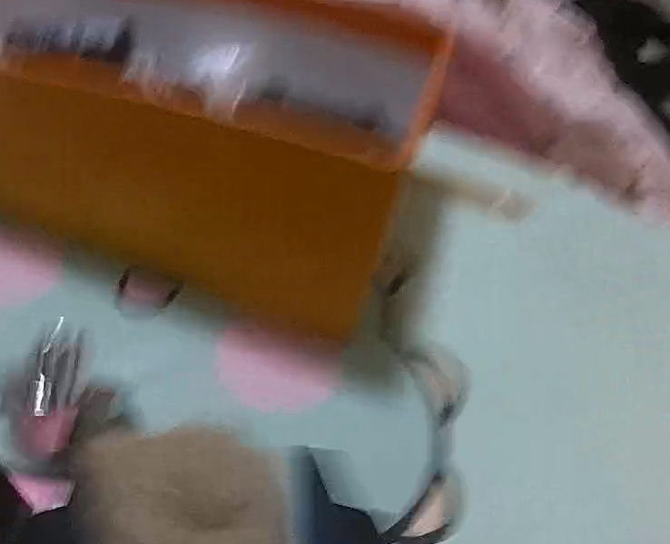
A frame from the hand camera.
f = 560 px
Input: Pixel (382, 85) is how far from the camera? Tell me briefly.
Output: By my estimate, pixel (382, 85) is 23 centimetres from the camera.
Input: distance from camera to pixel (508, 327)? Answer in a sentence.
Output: Relative to the camera, pixel (508, 327) sits at a depth of 19 centimetres.
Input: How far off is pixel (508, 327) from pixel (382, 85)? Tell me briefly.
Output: The Euclidean distance from pixel (382, 85) to pixel (508, 327) measures 11 centimetres.
